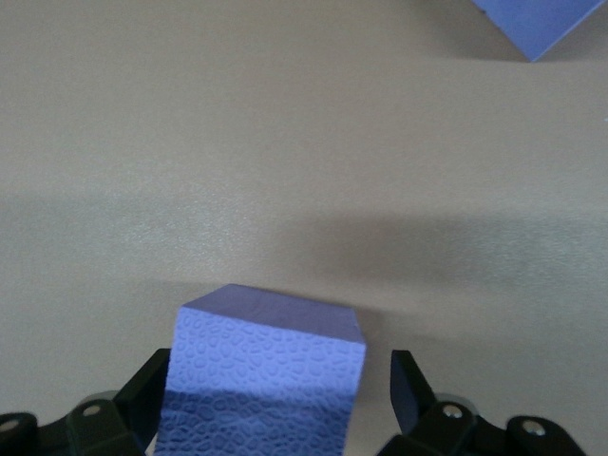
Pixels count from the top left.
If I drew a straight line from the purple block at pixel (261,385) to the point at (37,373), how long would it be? 13.9 cm
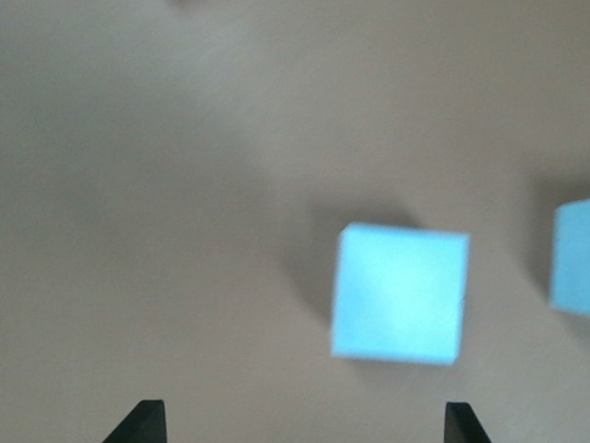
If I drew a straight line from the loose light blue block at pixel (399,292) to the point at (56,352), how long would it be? 20.8 cm
